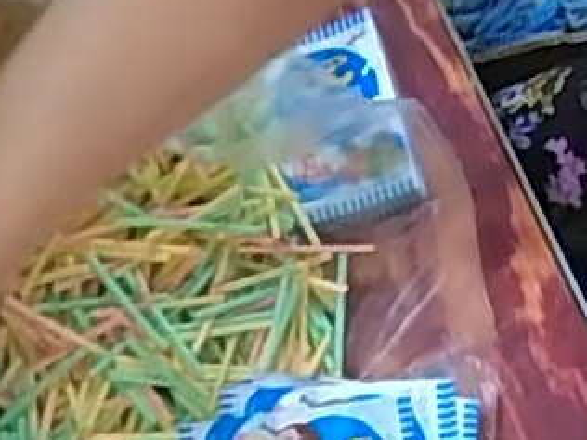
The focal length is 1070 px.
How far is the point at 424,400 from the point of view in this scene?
1.618 ft

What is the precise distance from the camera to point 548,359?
0.51 m

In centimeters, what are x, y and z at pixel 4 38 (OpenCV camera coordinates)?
(-13.9, -9.0, 54.7)

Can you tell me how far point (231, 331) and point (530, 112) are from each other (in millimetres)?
219

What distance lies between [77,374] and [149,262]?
6.0cm

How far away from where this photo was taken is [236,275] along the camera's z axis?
53.2 cm

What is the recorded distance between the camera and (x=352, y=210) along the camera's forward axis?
53.7 cm

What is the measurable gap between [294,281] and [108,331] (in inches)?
3.45

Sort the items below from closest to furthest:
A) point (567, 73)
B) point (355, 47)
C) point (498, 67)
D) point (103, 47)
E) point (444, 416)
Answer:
point (103, 47) < point (444, 416) < point (355, 47) < point (567, 73) < point (498, 67)

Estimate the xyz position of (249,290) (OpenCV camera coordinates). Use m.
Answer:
(-0.020, 0.034, 0.524)

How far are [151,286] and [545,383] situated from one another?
0.640 feet

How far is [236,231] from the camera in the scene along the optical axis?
0.52m

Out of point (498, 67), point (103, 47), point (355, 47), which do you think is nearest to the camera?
point (103, 47)

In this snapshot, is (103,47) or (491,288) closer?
(103,47)

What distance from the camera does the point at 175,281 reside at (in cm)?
52.9

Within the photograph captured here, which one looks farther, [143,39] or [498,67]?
[498,67]

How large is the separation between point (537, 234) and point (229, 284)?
154 millimetres

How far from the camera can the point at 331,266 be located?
53.1 cm

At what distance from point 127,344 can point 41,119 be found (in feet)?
0.52

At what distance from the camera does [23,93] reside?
37.9cm

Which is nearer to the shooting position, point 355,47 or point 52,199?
point 52,199

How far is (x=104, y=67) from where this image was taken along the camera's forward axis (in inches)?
14.72

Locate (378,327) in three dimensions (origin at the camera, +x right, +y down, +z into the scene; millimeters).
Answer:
(42, 53, 528)
